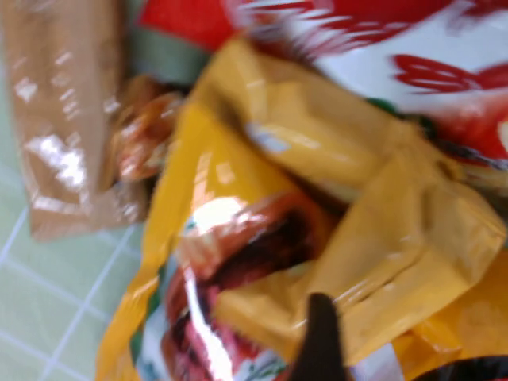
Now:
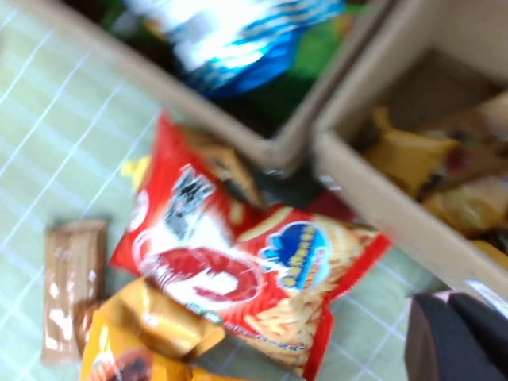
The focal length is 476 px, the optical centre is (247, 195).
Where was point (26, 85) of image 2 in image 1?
out of view
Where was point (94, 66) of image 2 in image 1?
out of view
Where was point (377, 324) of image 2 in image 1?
out of view
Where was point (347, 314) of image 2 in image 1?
out of view
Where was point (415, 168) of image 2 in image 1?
out of view
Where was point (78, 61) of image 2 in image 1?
out of view
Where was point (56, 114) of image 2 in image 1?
out of view
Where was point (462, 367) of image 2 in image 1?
on the gripper
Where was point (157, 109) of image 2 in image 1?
out of view
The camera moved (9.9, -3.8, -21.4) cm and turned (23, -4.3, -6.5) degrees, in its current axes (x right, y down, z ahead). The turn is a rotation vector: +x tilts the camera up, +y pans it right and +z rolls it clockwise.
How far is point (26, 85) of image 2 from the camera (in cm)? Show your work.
In image 1: out of view, so can't triangulate
Estimated depth ≈ 45.8 cm
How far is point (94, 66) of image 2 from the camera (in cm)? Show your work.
In image 1: out of view, so can't triangulate
Estimated depth ≈ 44.2 cm
